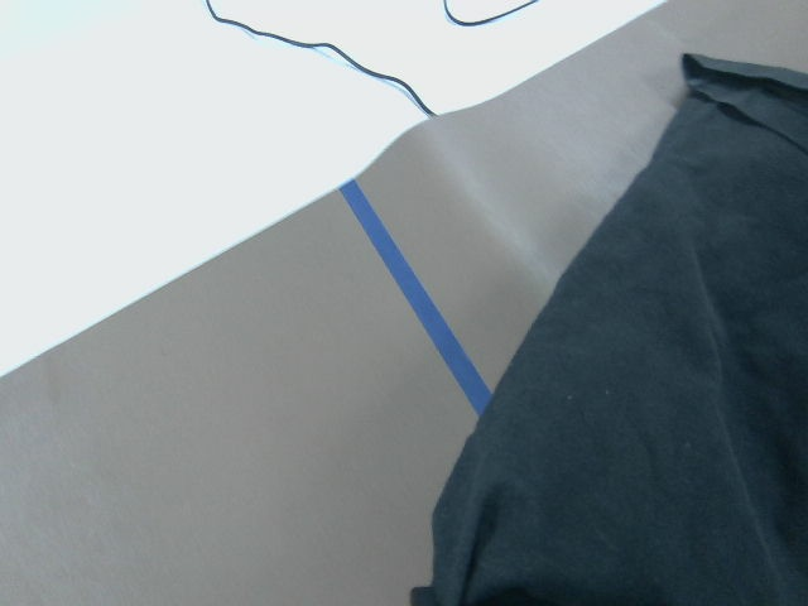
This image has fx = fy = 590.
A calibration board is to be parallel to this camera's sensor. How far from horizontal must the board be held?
Roughly 30°
